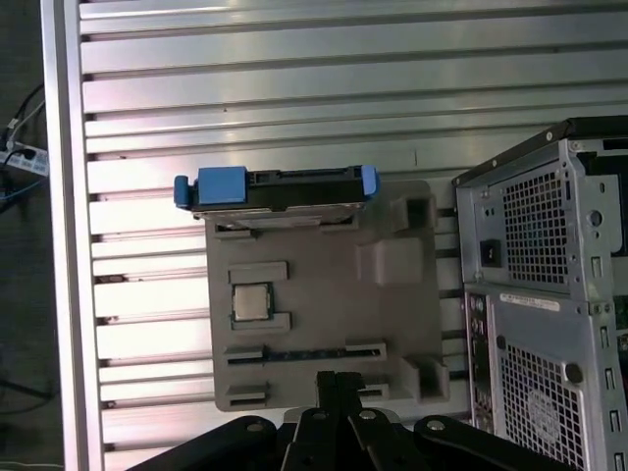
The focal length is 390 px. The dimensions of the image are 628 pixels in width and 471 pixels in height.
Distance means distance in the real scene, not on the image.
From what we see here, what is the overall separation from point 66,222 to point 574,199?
16.44 inches

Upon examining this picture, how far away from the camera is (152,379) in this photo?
37.3 cm

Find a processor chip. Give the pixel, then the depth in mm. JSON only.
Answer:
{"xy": [253, 303], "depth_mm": 359}

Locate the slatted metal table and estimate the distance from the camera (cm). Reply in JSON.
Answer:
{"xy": [294, 88], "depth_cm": 38.7}

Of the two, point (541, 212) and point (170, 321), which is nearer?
point (541, 212)

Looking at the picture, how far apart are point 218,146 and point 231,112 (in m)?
0.037

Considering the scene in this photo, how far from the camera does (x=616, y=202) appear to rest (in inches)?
8.38

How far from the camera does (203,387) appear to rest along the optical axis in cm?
37.3

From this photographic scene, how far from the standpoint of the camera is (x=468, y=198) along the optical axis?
0.374 meters

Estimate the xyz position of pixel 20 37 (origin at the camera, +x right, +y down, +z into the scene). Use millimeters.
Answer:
(-934, -648, 1234)

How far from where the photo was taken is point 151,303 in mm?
375

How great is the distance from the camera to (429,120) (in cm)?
38.9

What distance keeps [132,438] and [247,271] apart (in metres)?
0.196

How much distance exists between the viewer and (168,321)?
37.4cm

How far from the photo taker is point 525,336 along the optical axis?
0.889ft

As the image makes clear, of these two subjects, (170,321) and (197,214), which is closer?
(197,214)

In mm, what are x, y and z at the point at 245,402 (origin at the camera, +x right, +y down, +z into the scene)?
(-59, 144, 344)

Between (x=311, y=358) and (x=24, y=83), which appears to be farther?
(x=24, y=83)

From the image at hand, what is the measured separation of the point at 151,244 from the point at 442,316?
291 millimetres
